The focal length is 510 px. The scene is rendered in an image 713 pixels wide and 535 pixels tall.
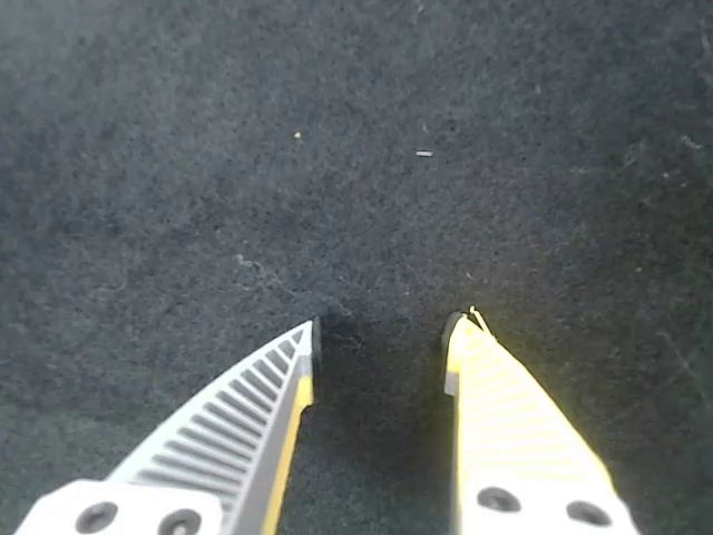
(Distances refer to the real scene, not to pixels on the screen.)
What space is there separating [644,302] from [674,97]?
0.144 ft

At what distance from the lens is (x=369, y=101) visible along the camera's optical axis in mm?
103

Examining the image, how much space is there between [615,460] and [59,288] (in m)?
0.138

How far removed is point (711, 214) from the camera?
109mm

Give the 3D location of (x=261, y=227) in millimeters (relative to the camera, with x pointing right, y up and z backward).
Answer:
(-18, 7, -110)

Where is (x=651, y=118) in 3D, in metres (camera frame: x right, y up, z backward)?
(0.062, 0.029, -0.103)

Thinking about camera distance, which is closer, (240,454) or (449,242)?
(240,454)

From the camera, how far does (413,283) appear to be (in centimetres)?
11.3

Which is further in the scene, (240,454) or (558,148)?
(558,148)

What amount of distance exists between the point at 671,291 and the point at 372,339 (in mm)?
67

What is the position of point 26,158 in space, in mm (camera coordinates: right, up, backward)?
(-67, 22, -107)

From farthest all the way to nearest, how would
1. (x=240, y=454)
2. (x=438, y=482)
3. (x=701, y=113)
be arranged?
1. (x=438, y=482)
2. (x=701, y=113)
3. (x=240, y=454)

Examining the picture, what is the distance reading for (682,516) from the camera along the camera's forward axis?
128 millimetres

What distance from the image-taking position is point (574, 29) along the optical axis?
9.9 centimetres

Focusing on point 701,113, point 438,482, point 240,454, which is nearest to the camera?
point 240,454

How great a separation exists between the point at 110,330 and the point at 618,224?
11.6 cm

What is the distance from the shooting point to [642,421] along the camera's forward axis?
0.121 meters

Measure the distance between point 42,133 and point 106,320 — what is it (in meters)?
0.043

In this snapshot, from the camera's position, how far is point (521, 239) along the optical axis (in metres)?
0.110

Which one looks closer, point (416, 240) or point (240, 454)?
point (240, 454)

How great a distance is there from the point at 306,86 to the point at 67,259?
0.214ft

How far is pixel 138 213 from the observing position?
0.110 m

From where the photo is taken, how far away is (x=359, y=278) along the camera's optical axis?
0.113 meters
